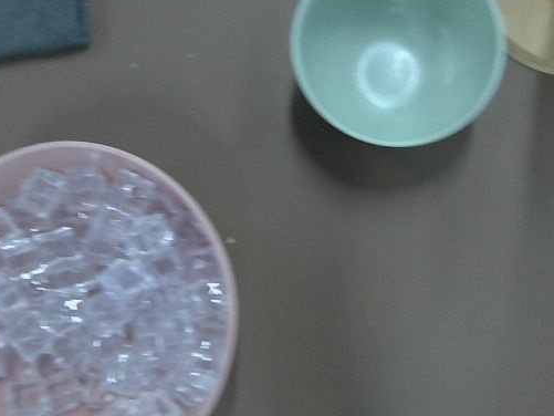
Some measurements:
distance between pixel (79,270) and pixel (522,123) (mm) = 312
viewer distance to pixel (179,338) (mm) = 330
pixel (478,203) z distance from camera (mm) = 342
range pixel (159,256) to pixel (179,338) (mm) = 54
direct distance pixel (534,4)–pixel (478,203) (mm) = 143
